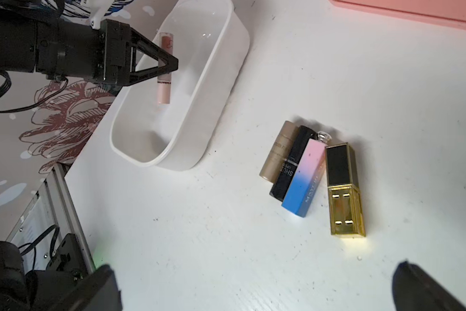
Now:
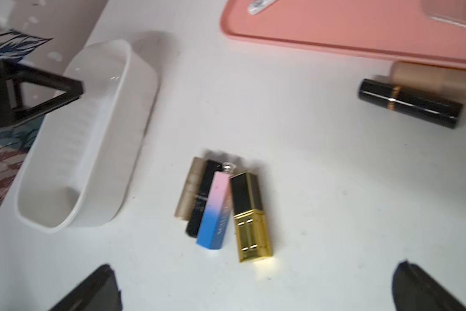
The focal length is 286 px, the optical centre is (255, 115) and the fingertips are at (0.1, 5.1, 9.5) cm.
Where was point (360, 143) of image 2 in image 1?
out of view
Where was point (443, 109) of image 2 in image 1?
out of view
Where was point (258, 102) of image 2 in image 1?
[363, 75]
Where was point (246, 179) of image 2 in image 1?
[346, 152]
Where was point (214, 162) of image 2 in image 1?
[308, 129]
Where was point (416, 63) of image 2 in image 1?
out of view
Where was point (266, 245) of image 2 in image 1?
[361, 224]
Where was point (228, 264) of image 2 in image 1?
[312, 234]
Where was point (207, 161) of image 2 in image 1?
[300, 127]
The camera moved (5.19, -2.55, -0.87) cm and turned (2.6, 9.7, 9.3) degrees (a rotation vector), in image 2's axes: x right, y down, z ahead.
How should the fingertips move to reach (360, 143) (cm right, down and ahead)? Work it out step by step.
Match in image 1: out of view, so can't triangulate
Depth by eye ≈ 25.9 cm
Right of the camera = (x - centre x) × depth / focal length = (360 - 255) × 25.9 / 286 = 9.5 cm
Down from the camera = (y - centre y) × depth / focal length = (143 - 115) × 25.9 / 286 = 2.5 cm
From the fingertips = (right, down, depth) - fingertips = (9.5, 2.5, 25.9) - (0.1, 5.1, 9.5) = (9.4, -2.6, 16.4) cm
If I closed now, would that point be between the fingertips? no
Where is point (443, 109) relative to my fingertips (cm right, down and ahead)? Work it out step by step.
Match in image 1: out of view, so can't triangulate
Depth by eye ≈ 22.2 cm
Right of the camera = (x - centre x) × depth / focal length = (443 - 255) × 22.2 / 286 = 14.6 cm
Down from the camera = (y - centre y) × depth / focal length = (109 - 115) × 22.2 / 286 = -0.5 cm
From the fingertips = (right, down, depth) - fingertips = (14.6, -0.5, 22.2) - (0.1, 5.1, 9.5) = (14.5, -5.6, 12.7) cm
If I closed now, would that point be between the fingertips? no
